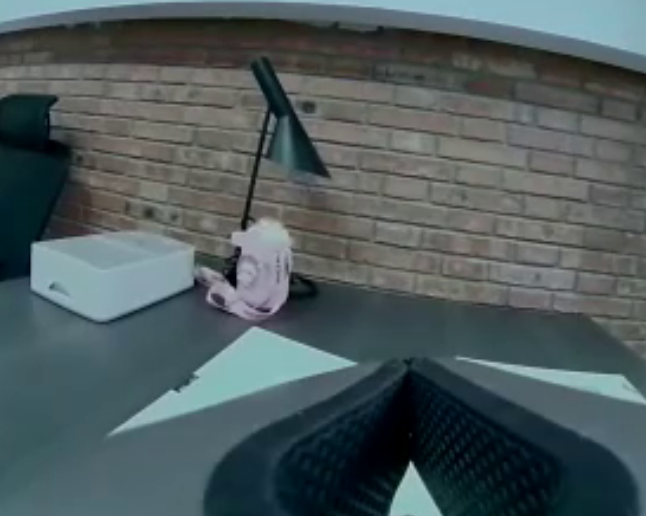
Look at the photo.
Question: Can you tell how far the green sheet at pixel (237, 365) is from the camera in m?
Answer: ~0.462 m.

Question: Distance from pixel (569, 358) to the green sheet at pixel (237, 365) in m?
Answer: ~0.562 m.

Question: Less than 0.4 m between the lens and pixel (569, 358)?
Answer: No.

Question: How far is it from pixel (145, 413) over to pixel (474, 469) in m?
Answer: ~0.359 m.

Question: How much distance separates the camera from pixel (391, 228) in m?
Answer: ~0.878 m.

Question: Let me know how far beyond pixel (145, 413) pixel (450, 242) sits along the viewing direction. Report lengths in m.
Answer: ~0.498 m.

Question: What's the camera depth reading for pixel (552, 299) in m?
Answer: ~0.805 m.

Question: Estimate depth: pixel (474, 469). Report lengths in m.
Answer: ~0.081 m.

